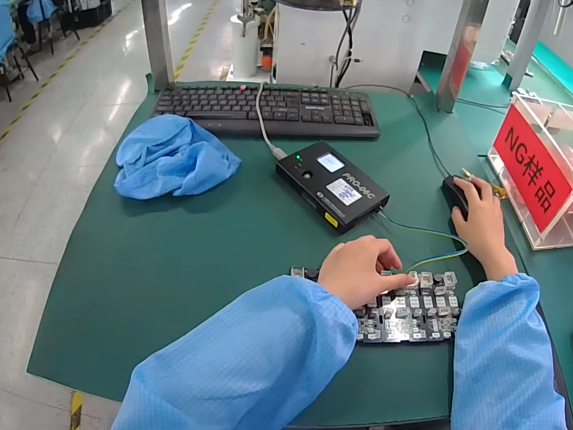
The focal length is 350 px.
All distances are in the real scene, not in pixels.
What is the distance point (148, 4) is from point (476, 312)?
29.17 inches

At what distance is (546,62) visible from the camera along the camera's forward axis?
1.038m

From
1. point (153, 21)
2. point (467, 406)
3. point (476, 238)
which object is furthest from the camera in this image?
point (153, 21)

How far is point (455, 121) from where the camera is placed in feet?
2.234

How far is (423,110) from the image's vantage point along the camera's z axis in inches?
27.07

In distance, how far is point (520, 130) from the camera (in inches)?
20.46

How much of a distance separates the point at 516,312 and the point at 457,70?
51.3 cm

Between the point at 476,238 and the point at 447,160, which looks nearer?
the point at 476,238

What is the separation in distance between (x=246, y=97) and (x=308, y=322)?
1.521 feet

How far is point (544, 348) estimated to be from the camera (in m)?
0.296

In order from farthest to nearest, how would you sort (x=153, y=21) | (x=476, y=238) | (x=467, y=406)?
1. (x=153, y=21)
2. (x=476, y=238)
3. (x=467, y=406)

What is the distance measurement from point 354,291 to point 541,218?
376 millimetres

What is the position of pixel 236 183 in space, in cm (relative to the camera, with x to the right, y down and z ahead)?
(-7.7, -4.7, 53.0)

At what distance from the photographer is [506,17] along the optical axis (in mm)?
714

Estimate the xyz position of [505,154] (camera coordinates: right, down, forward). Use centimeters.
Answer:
(43.0, -11.6, 57.7)

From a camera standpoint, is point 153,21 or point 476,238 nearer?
point 476,238

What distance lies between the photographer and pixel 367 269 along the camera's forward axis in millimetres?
385

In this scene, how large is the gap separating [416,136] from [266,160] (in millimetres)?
298

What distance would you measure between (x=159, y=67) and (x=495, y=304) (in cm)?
72.2

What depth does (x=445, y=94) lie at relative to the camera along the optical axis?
26.04 inches

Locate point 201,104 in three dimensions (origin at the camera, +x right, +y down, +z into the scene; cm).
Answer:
(-16.6, -21.1, 62.9)

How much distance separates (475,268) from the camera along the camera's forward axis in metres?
0.437
